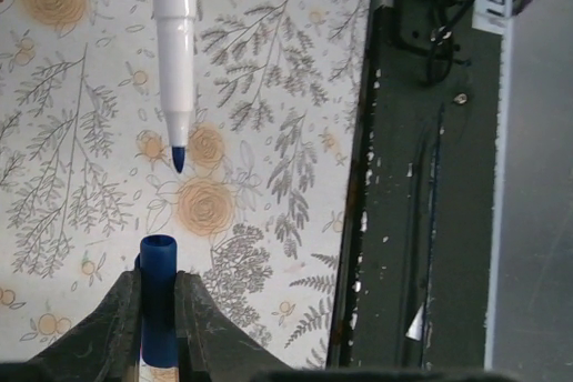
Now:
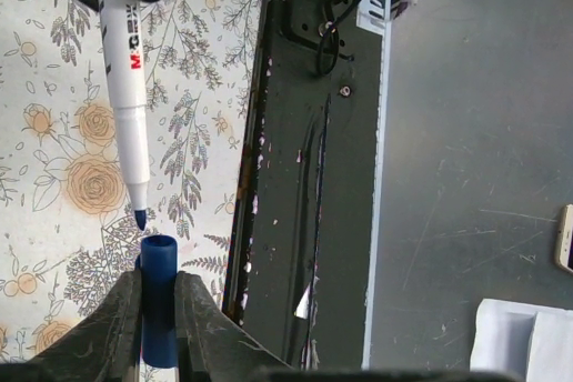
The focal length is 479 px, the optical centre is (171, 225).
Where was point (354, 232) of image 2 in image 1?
[472, 249]
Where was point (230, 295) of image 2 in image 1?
[337, 315]
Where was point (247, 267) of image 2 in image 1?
[355, 286]
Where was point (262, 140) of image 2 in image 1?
[371, 155]
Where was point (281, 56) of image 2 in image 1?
[390, 66]
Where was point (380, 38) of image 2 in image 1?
[499, 38]
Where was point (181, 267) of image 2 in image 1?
[289, 286]
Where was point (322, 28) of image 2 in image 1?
[434, 33]
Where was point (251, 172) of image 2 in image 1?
[358, 188]
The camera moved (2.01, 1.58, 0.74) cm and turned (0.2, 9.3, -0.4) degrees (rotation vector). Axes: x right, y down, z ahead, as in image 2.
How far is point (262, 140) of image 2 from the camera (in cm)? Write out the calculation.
In image 1: (371, 155)
Lens distortion: small
Without the rotation = (371, 155) rotated by (-0.2, -9.3, 0.4) degrees = (285, 161)
Parallax in x = 285 − 262 = 23 px
Pixels from centre = 285 − 171 = 114 px
Depth = (focal length × move right − pixels from centre × move ahead) ÷ parallax = (479 × 2.01 − 114 × 0.74) ÷ 23 = (962.79 − 84.36) ÷ 23 = 878.43 ÷ 23 = 38.2 cm
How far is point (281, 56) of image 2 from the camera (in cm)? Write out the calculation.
In image 1: (390, 66)
Lens distortion: small
Without the rotation = (390, 66) rotated by (-0.2, -9.3, 0.4) degrees = (303, 78)
Parallax in x = 303 − 281 = 22 px
Pixels from centre = 303 − 171 = 132 px
Depth = (focal length × move right − pixels from centre × move ahead) ÷ parallax = (479 × 2.01 − 132 × 0.74) ÷ 22 = (962.79 − 97.68) ÷ 22 = 865.11 ÷ 22 = 39.3 cm
